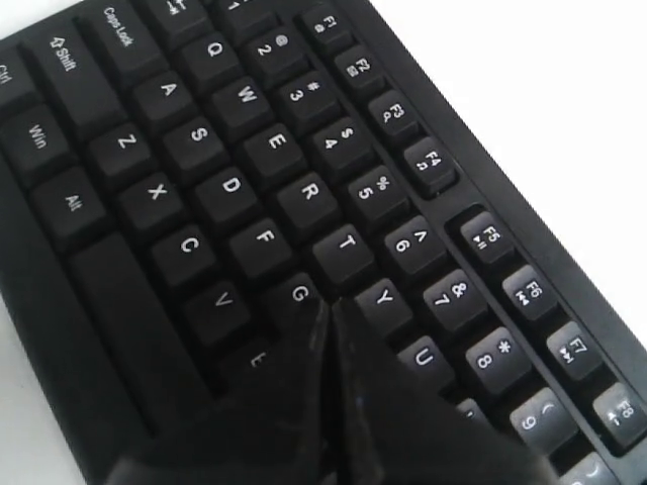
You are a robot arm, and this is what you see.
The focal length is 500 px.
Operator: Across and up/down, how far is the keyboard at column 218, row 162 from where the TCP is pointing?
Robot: 1.3 inches left / 1.5 inches up
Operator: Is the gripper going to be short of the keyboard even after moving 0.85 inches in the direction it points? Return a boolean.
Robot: True
